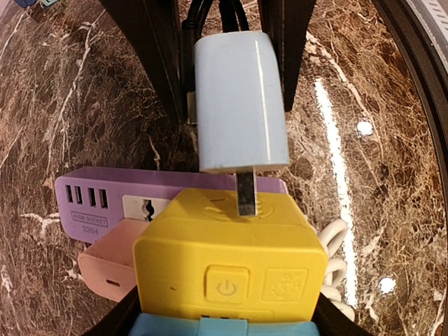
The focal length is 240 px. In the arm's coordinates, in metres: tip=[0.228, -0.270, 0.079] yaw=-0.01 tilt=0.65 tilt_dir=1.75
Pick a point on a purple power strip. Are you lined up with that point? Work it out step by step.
Purple power strip: at (92, 194)
Going straight down, the gripper lands at: (224, 296)
Error right in the image ≈ -0.089 m
Error up in the image ≈ 0.048 m
Image right, in the arm's axes = (cos(yaw), sin(yaw)) = (cos(-0.01), sin(-0.01)) = (1.000, -0.010)
Image up, in the arm's axes = (-sin(yaw), cos(yaw)) = (0.010, 1.000)
Move = error right × image right + error up × image up = -0.089 × (1.000, -0.010) + 0.048 × (0.010, 1.000) = (-0.089, 0.049) m
Target = tip + move = (0.228, -0.270) + (-0.089, 0.049) = (0.139, -0.221) m
Distance to move = √((-0.089)² + 0.049²) = 0.102 m
Lined up (within 0.02 m)? 0.102 ≥ 0.02, so no
